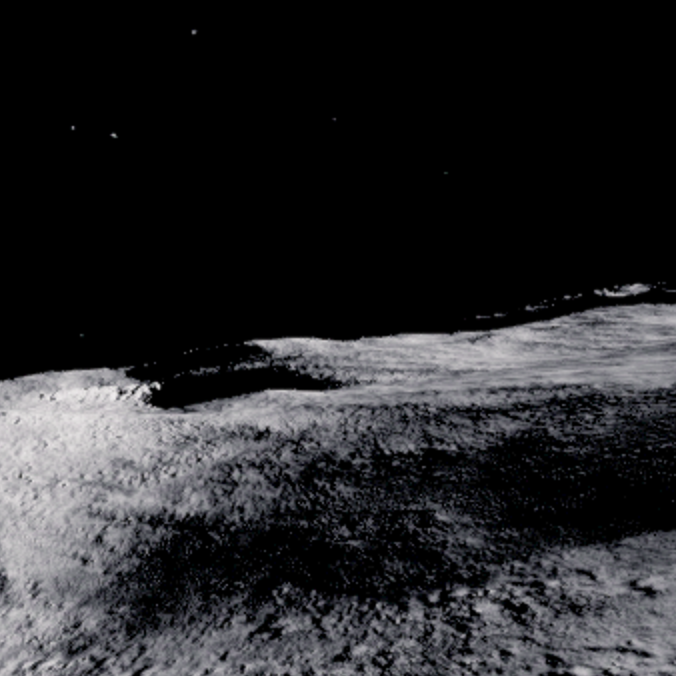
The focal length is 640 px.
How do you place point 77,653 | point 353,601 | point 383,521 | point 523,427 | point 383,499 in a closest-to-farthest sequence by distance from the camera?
point 353,601, point 77,653, point 383,521, point 383,499, point 523,427

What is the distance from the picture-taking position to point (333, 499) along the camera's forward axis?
56.1 m

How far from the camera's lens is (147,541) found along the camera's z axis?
55847mm

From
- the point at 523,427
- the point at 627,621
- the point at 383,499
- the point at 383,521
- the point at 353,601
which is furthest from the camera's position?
the point at 523,427

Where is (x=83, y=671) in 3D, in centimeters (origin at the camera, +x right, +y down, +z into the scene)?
(-1264, 1699, 3384)

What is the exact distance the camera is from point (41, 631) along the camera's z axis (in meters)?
42.6

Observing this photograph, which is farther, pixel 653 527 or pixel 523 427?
pixel 523 427

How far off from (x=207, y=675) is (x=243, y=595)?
11863mm

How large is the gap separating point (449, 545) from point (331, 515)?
1573 centimetres

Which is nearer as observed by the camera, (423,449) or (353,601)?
(353,601)

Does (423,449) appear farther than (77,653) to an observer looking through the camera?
Yes

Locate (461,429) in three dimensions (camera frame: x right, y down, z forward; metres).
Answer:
(14.32, 10.64, 71.56)

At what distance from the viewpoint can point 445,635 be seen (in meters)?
24.1

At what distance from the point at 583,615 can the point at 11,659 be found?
32.4 meters

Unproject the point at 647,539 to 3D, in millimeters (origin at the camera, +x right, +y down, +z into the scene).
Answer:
(14568, 9537, 28766)

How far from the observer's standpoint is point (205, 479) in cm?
7015

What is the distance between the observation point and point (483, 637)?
73.8ft

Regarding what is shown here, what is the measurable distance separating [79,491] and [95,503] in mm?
4263

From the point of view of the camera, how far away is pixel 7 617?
45.4 metres

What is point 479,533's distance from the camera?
38.4m

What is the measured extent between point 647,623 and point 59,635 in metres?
36.1

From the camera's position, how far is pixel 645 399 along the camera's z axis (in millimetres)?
63536

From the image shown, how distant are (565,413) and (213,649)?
155 ft
